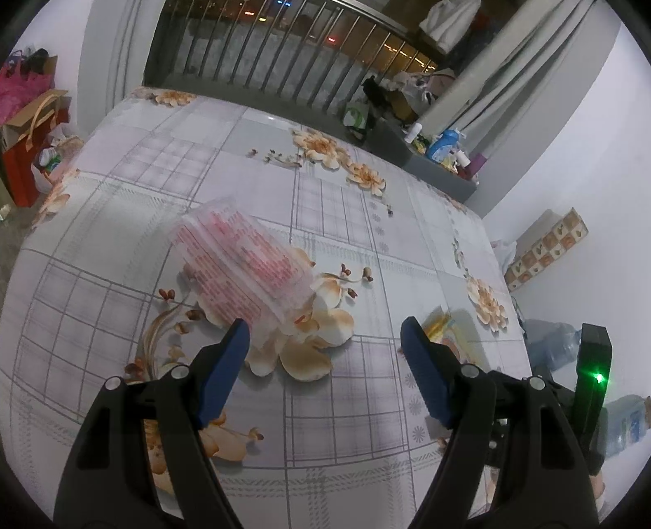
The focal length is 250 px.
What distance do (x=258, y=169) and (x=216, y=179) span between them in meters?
0.057

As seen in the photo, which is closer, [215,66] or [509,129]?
[509,129]

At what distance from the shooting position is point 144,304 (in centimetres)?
13.4

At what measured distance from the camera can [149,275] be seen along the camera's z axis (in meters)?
0.146

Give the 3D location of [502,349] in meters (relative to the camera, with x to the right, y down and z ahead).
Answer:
(0.247, 0.121, 0.276)

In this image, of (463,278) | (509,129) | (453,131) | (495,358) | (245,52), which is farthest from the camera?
(245,52)

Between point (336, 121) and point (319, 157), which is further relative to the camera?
point (336, 121)

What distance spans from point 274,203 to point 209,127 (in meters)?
0.165

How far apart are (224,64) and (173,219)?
233.6 cm

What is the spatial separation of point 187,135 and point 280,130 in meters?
0.145

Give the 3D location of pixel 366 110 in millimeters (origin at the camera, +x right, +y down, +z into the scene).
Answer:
(353, -1311, 1844)

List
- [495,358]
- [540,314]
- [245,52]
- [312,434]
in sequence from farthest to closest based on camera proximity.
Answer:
[245,52] → [540,314] → [495,358] → [312,434]

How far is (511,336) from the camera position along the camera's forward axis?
30.7cm

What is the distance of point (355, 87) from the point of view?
6.135ft

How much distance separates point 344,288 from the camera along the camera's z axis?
0.721 ft

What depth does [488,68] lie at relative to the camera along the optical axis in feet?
2.611

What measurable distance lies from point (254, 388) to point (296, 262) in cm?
11.0

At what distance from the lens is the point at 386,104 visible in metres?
1.438

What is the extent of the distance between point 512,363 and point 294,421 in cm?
32.2

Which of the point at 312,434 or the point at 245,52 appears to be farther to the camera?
the point at 245,52

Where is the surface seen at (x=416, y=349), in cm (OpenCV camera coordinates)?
(3.7, 3.5, 9.5)

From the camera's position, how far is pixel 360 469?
0.419ft

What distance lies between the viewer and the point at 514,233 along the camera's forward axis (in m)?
1.336
